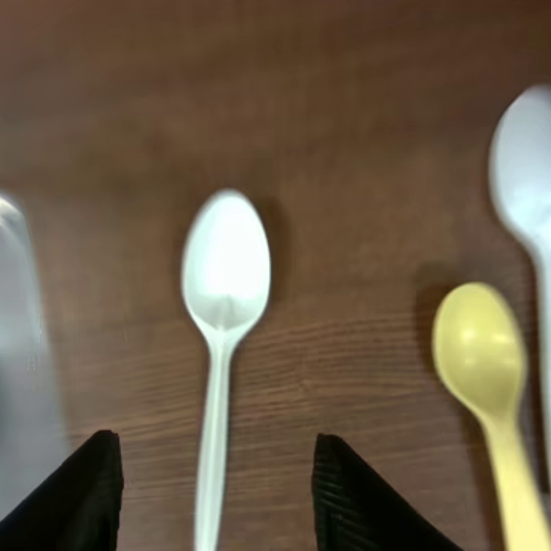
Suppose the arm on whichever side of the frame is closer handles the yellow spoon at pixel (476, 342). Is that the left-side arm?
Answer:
no
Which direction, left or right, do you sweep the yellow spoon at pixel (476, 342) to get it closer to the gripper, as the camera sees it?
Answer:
left
